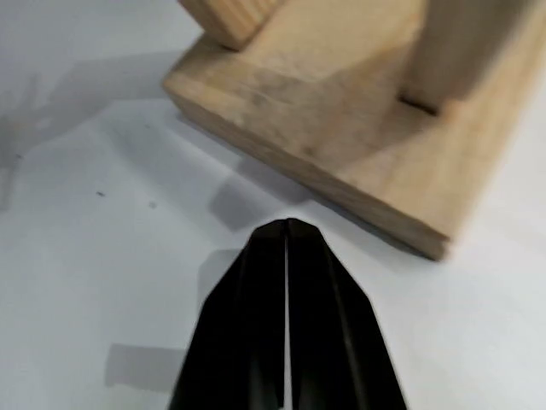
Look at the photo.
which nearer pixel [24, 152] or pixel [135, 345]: pixel [135, 345]
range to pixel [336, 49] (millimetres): 110
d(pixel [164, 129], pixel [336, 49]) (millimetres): 113
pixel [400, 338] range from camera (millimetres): 88
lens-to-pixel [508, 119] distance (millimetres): 83
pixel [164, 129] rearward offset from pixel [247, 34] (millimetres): 42
